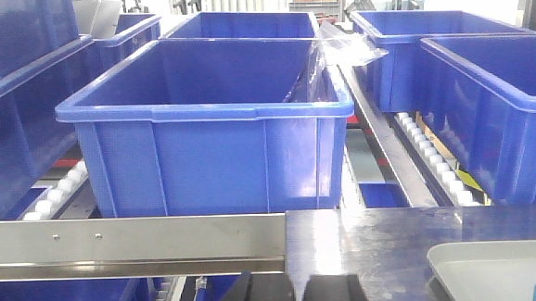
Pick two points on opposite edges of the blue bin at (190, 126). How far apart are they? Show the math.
True size ≈ 32.0 cm
Endpoints: (77, 129), (345, 123)
Size in pixels = sqrt((345 - 77)^2 + (129 - 123)^2) = 268 px
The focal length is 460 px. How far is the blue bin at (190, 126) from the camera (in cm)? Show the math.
Depth = focal length * true size / size in pixels = 460 * 32.0 / 268 = 54.9 cm
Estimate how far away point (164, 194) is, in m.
0.59
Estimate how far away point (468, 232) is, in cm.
50.8
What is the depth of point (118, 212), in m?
0.60
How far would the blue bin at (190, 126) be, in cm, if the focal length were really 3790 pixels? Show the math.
Depth = focal length * true size / size in pixels = 3790 * 32.0 / 268 = 452.5 cm
